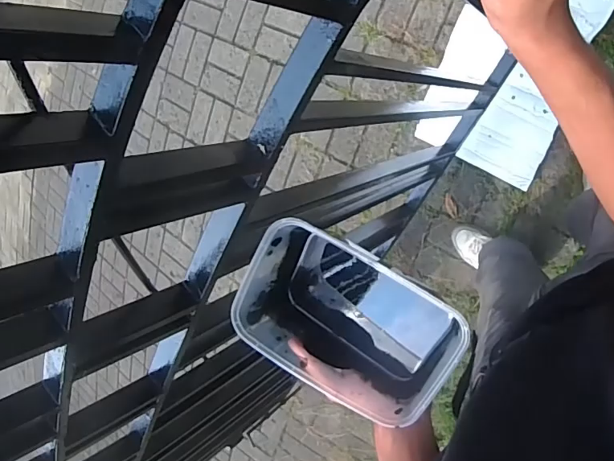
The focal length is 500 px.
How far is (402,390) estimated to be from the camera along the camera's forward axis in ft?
1.320

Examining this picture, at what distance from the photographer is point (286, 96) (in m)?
0.456

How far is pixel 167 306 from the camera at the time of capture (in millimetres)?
573

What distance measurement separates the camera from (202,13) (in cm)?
180.0

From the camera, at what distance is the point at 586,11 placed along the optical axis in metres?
1.052

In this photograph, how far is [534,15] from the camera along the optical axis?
0.677ft

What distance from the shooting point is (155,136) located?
2051 mm

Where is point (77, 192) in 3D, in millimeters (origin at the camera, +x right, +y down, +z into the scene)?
(-170, -22, 335)

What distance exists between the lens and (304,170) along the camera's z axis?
5.426 feet

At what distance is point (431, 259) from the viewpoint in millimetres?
1485

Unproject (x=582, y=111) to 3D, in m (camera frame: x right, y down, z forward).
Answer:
(0.158, -0.067, 0.248)
